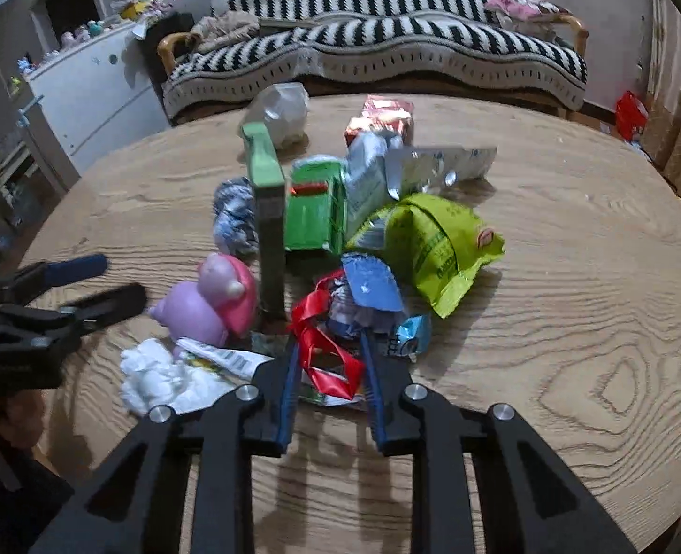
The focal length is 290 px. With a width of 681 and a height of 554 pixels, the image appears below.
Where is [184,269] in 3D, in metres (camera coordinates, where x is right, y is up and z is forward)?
(-0.129, 0.006, 0.214)

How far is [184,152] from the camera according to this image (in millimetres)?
346

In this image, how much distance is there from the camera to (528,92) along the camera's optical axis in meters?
0.68

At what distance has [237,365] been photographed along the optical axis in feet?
0.44

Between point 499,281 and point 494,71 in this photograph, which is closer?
point 499,281

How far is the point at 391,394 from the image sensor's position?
0.08 metres

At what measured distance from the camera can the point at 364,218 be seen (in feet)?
0.59

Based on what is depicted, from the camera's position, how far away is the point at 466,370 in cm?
14.4

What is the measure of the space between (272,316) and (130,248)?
0.665ft

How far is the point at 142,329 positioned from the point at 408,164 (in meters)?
0.23

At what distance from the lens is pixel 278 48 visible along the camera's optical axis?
28.39 inches

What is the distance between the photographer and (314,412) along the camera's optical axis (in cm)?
14.3

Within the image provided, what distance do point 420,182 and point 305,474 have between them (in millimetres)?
193

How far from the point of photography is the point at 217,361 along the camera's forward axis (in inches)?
5.26

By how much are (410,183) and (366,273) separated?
8.3cm

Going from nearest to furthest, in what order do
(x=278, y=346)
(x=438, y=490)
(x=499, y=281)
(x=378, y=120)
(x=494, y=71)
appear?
1. (x=438, y=490)
2. (x=278, y=346)
3. (x=499, y=281)
4. (x=378, y=120)
5. (x=494, y=71)

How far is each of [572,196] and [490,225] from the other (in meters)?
0.12

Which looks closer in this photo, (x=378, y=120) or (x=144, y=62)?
(x=378, y=120)

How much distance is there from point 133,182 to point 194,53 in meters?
0.99

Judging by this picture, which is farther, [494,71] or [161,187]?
[494,71]

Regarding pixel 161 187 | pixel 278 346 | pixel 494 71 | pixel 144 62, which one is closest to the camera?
pixel 278 346

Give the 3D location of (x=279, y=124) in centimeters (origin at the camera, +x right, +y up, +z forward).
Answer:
(-6.1, 15.5, 26.0)

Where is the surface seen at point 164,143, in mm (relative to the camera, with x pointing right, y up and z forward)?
(-306, 231, 392)
